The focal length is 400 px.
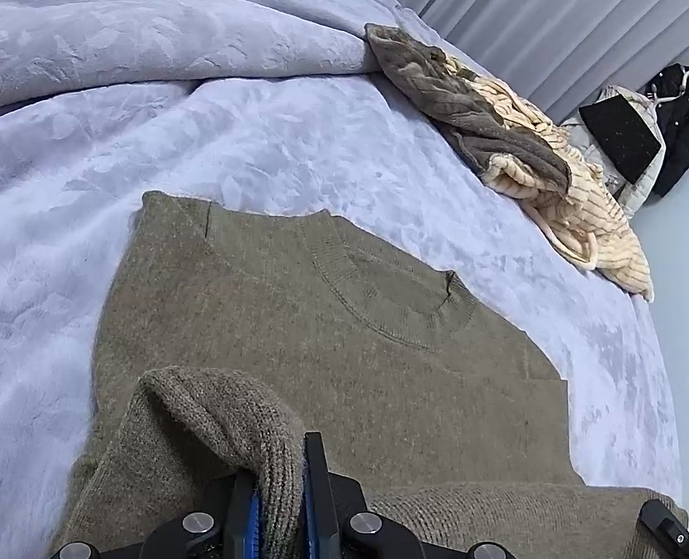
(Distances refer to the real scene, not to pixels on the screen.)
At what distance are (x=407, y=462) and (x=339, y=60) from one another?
51.7cm

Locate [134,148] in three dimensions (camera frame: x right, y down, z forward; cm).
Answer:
(-16.0, -11.0, 27.5)

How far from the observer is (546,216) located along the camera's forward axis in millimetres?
628

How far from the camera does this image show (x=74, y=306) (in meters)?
0.191

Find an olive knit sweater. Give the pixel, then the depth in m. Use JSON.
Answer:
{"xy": [345, 315], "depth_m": 0.289}

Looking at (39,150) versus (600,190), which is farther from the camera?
(600,190)

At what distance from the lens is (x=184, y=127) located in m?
0.315

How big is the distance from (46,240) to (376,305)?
24.1cm

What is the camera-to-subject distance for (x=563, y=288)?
0.504m

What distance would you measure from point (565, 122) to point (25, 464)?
2.122 m

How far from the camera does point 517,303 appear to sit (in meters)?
0.432

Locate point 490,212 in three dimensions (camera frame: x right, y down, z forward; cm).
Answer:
(19.7, -9.4, 51.0)

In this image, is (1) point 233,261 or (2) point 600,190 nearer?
(1) point 233,261

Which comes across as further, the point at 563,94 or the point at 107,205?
the point at 563,94

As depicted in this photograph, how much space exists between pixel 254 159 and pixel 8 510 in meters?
0.311

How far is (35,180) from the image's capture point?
220 mm

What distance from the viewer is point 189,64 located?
0.340 metres

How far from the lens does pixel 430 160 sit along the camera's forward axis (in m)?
0.517

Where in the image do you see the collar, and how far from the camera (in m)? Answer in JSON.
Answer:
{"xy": [397, 302], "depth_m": 0.326}
